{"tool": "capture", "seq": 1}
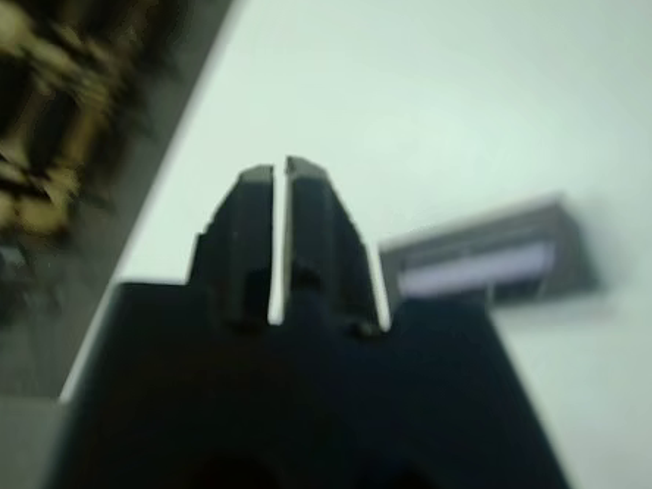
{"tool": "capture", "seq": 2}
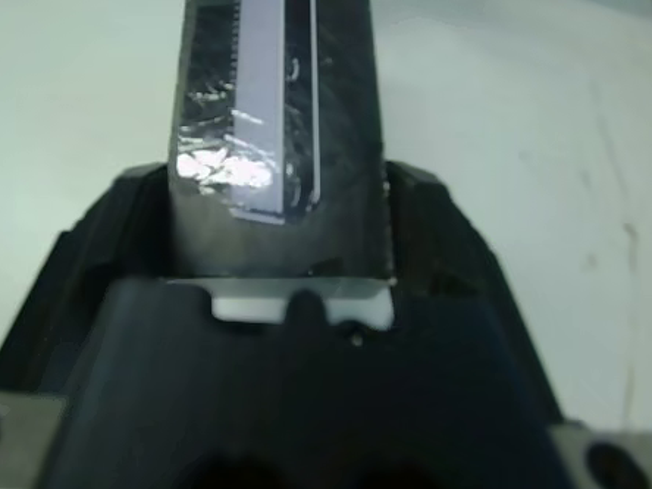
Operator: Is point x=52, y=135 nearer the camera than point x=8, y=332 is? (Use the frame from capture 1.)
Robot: yep
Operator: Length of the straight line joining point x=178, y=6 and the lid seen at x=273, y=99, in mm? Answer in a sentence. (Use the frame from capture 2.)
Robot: Point x=178, y=6 and the lid seen at x=273, y=99 are 210 millimetres apart.
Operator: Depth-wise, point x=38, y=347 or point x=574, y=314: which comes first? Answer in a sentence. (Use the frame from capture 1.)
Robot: Of point x=38, y=347 and point x=574, y=314, nearest the camera position is point x=574, y=314.
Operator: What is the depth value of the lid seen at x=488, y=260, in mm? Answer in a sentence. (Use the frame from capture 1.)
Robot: The depth of the lid seen at x=488, y=260 is 284 millimetres.
